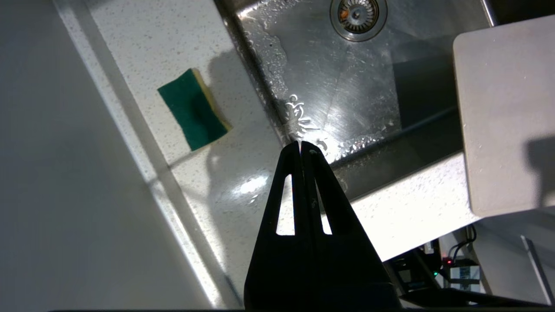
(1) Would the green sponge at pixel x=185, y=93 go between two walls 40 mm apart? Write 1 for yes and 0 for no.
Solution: 0
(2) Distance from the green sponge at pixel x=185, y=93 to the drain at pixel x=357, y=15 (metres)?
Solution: 0.405 m
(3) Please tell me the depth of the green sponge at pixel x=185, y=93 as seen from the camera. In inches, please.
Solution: 15.0 in
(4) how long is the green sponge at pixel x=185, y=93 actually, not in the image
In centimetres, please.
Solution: 9.7 cm
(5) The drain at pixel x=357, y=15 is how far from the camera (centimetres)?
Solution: 57.6 cm
